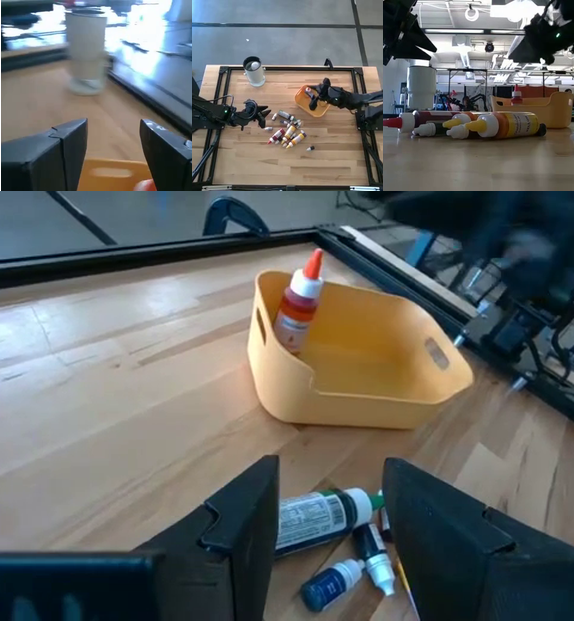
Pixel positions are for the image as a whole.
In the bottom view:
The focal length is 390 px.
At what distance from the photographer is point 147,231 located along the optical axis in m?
2.459

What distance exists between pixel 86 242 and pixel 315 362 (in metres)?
2.253

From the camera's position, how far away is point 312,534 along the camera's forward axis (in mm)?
254

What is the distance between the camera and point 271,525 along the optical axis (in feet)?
0.287

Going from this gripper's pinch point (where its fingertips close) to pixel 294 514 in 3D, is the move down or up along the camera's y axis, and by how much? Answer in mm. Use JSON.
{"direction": "down", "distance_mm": 50}

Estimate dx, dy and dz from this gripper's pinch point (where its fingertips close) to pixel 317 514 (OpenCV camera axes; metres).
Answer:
(0.006, 0.052, 0.148)

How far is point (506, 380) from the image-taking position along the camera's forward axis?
57.0 cm

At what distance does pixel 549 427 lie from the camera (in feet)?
1.688

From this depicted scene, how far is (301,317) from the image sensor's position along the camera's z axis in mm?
361

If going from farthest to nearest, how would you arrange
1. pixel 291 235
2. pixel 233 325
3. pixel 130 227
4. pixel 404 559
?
pixel 130 227
pixel 291 235
pixel 233 325
pixel 404 559

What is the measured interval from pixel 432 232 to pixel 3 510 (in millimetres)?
328

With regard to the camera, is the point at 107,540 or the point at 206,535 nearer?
the point at 206,535

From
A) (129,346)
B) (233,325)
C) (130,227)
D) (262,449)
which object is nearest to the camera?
(262,449)

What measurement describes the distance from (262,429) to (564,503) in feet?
1.119

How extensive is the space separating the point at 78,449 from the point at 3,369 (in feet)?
0.315

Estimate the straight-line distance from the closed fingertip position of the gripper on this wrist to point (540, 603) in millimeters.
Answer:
64

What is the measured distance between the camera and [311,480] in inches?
12.56

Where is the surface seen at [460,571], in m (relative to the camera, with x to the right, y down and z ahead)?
(0.030, 0.029, 0.065)

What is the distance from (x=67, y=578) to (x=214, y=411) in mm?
309

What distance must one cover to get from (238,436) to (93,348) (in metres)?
0.153

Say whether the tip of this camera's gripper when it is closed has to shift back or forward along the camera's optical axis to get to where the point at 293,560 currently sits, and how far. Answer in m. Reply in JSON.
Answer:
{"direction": "forward", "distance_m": 0.156}

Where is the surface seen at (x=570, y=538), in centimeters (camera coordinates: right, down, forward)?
(28.3, 13.2, 36.9)

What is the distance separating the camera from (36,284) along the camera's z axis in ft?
1.267

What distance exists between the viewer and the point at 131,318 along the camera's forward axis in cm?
39.5

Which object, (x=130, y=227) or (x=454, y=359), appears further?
(x=130, y=227)

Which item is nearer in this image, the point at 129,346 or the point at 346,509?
the point at 346,509

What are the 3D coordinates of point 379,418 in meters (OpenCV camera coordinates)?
(0.089, 0.012, 0.368)
